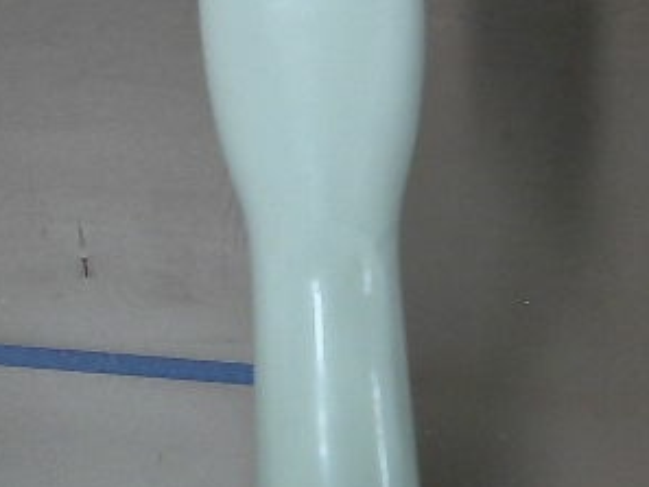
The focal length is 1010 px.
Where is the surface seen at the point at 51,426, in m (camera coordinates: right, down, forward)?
(-0.129, 0.087, 0.475)

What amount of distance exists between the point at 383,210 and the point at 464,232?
0.317 meters

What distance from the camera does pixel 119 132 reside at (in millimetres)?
463

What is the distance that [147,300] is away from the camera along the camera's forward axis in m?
0.469

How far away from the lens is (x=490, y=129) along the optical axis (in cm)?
46.1

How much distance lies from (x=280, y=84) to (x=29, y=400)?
361 millimetres

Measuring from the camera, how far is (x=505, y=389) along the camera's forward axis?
1.540ft

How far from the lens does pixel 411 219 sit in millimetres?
464

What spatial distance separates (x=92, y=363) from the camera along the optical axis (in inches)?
18.55

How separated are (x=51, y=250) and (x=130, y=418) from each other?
0.287ft

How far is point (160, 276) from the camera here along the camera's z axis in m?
0.468

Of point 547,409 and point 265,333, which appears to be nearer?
point 265,333

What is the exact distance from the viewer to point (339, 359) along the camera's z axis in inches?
5.61

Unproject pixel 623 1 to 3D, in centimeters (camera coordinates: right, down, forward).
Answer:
(13.2, -10.7, 45.6)

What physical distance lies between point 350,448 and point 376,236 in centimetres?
3.1

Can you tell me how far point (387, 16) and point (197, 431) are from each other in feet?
1.143

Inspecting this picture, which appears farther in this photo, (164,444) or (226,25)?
(164,444)

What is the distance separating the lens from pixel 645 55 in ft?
1.501

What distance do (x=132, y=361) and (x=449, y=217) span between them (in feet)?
0.529

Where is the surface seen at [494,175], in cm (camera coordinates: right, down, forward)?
(7.7, -3.1, 46.2)

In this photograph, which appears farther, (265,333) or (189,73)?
(189,73)
